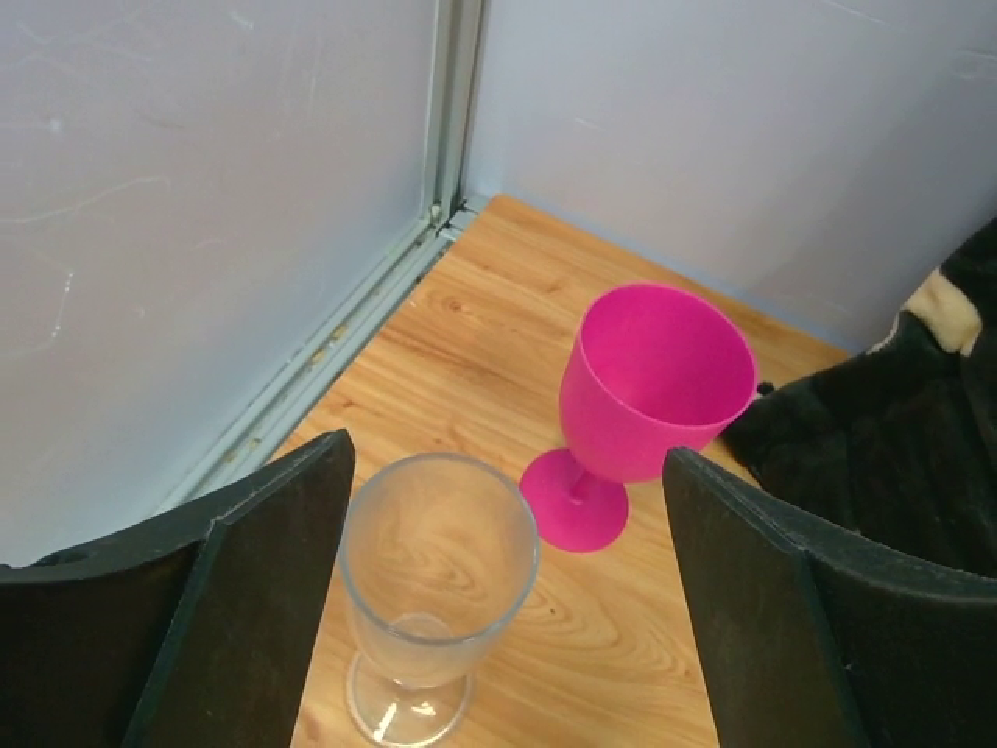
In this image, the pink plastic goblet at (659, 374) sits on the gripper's right.
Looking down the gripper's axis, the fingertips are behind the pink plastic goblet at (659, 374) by 13.5 centimetres.
